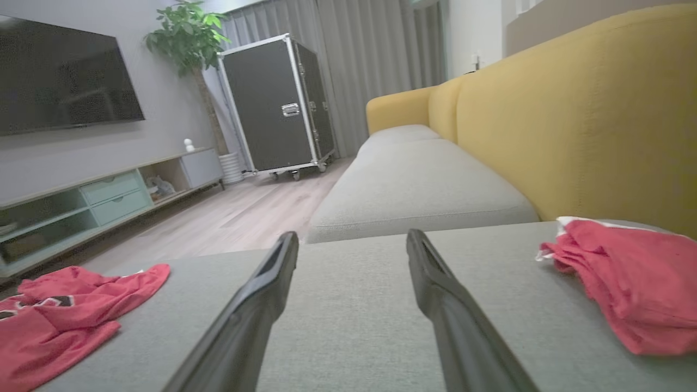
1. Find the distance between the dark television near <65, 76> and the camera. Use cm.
Roughly 179.5 cm.
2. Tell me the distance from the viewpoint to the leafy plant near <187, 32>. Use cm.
The depth is 258.9 cm.
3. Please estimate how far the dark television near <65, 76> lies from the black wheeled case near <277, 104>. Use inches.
Estimated: 60.3 in.
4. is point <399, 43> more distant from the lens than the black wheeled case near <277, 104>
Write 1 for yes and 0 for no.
1
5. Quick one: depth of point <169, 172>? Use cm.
That's 249.5 cm.
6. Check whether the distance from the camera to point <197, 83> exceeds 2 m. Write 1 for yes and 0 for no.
1
